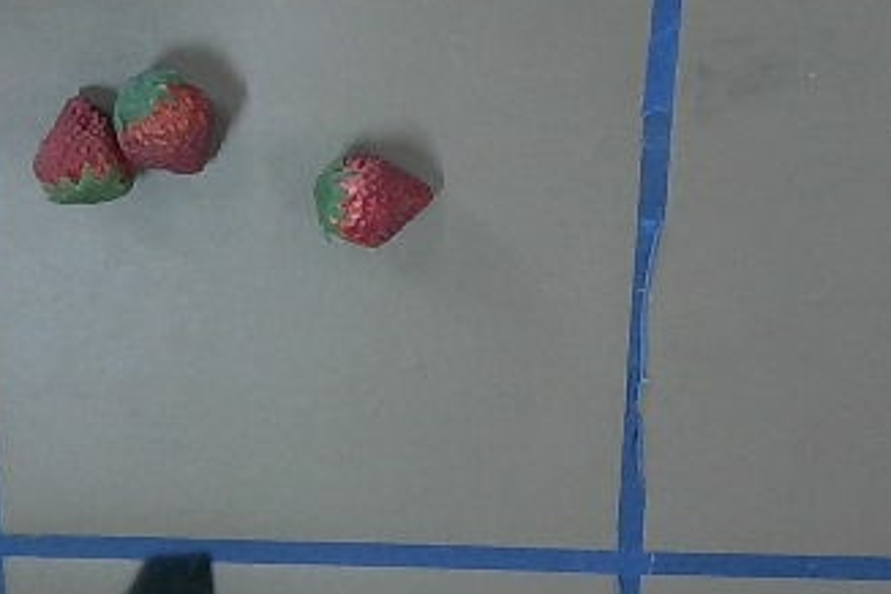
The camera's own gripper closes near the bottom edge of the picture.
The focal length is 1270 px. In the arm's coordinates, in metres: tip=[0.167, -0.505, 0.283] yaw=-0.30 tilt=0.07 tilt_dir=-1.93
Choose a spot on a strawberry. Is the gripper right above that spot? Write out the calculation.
Strawberry: at (77, 164)
Where the gripper would land: (543, 145)
Offset right in the image ≈ -0.151 m
Offset up in the image ≈ 0.002 m
Image right, in the arm's axes = (cos(yaw), sin(yaw)) = (cos(-0.30), sin(-0.30)) = (0.955, -0.296)
Image up, in the arm's axes = (-sin(yaw), cos(yaw)) = (0.296, 0.955)
Move = offset right · image right + offset up · image up = -0.151 · (0.955, -0.296) + 0.002 · (0.296, 0.955) = (-0.144, 0.047) m
Goal = tip + move = (0.167, -0.505) + (-0.144, 0.047) = (0.023, -0.458) m
Length of the move = √((-0.144)² + 0.047²) = 0.151 m
Lined up (within 0.02 m)? 0.151 ≥ 0.02, so no
